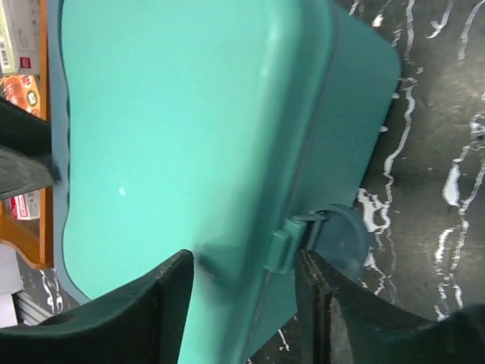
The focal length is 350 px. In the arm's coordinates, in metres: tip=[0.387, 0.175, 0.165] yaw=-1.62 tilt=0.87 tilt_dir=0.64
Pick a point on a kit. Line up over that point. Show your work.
Kit: at (174, 133)
Going straight down, the gripper lands at: (243, 255)
Error right in the image ≈ -0.029 m
Error up in the image ≈ 0.051 m
Image right, in the arm's axes = (cos(yaw), sin(yaw)) = (cos(-1.62), sin(-1.62)) = (-0.049, -0.999)
Image up, in the arm's axes = (-sin(yaw), cos(yaw)) = (0.999, -0.049)
Move = error right × image right + error up × image up = -0.029 × (-0.049, -0.999) + 0.051 × (0.999, -0.049) = (0.052, 0.026) m
Goal = tip + move = (0.387, 0.175) + (0.052, 0.026) = (0.439, 0.201) m
Distance to move = √(0.052² + 0.026²) = 0.058 m
Already lined up (within 0.02 m)? 0.058 ≥ 0.02, so no
